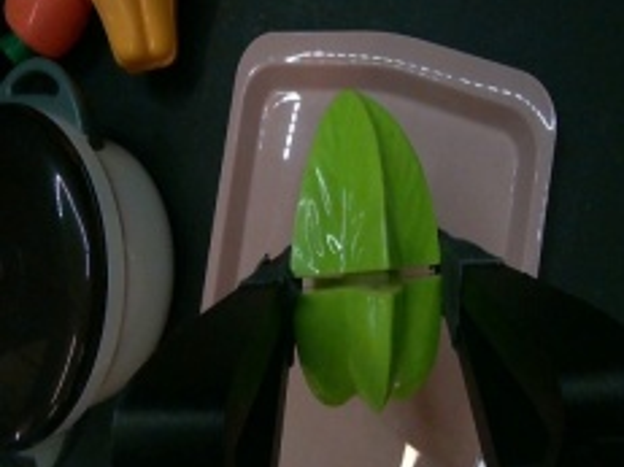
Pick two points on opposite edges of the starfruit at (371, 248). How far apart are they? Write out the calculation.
Actual span ≈ 4.3 cm
Opposite edges: (289, 254), (437, 244)
Apparent span = sqrt((437 - 289)^2 + (254 - 244)^2) = 148 px
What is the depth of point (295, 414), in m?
0.216
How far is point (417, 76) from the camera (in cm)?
19.2
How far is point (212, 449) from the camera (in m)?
0.070
